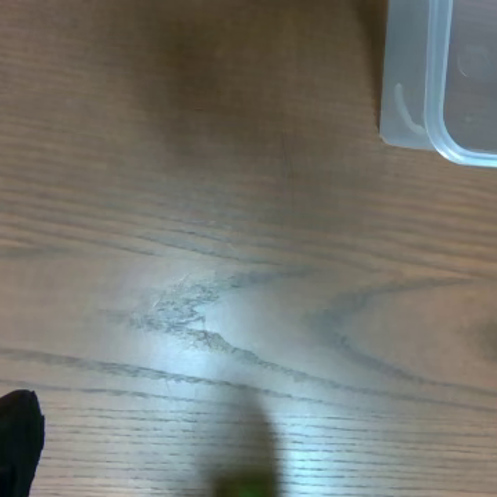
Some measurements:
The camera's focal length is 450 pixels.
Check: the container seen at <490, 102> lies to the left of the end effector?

No

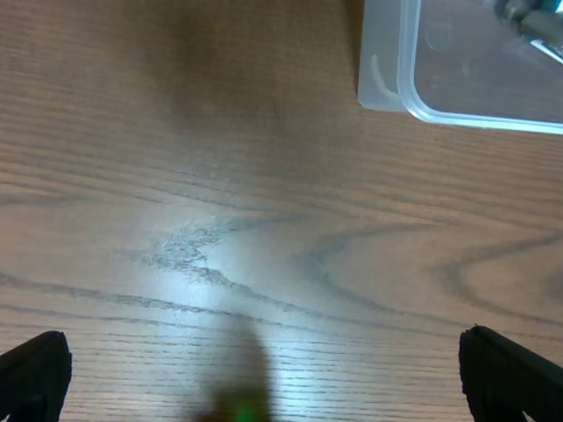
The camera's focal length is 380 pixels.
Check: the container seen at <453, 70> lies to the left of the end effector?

No

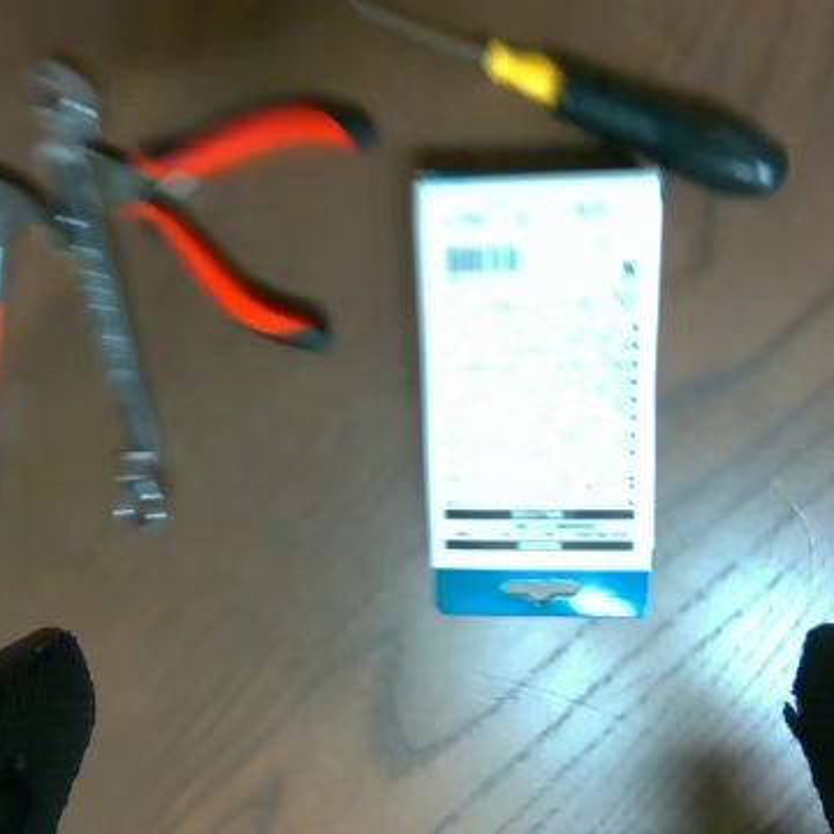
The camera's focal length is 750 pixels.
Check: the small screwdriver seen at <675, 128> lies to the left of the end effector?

No

